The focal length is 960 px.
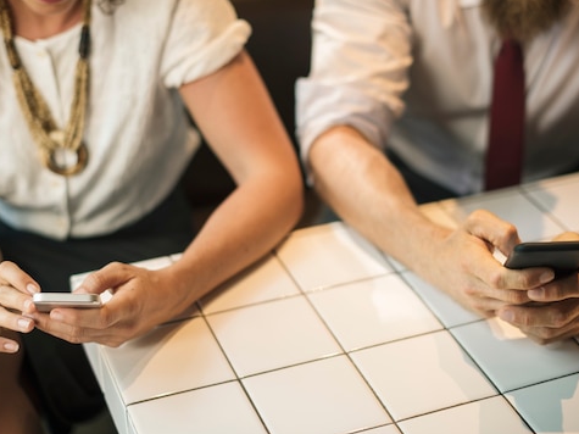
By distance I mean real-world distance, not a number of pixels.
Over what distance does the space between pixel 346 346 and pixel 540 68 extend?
2.79 ft

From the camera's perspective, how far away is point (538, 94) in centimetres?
195

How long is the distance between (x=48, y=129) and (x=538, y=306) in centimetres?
89

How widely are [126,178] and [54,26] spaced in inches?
11.8

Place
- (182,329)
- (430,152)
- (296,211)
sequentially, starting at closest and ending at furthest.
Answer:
(182,329), (296,211), (430,152)

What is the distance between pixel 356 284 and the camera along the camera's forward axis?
1.47 m

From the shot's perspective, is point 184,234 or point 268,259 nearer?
point 268,259

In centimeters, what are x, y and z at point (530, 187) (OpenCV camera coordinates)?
(43, -5, 169)

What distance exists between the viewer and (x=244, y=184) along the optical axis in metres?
1.64

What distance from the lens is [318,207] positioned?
203cm

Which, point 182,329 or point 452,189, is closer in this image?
point 182,329

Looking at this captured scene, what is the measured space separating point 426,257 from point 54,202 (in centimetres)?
71

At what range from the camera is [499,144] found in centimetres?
197

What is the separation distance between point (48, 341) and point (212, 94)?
0.53 meters

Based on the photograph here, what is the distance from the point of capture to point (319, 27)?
6.15ft

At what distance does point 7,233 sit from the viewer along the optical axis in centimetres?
182

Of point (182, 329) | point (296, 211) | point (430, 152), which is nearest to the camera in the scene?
point (182, 329)

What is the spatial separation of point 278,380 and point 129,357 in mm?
213

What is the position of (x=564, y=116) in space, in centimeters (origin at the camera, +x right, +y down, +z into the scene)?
(58, -21, 201)

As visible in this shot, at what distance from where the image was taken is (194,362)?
132 cm

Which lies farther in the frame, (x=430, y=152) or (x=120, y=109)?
(x=430, y=152)

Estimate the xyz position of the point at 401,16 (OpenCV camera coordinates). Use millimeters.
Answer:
(218, -390, 1851)

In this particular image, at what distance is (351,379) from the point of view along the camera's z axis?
4.22ft
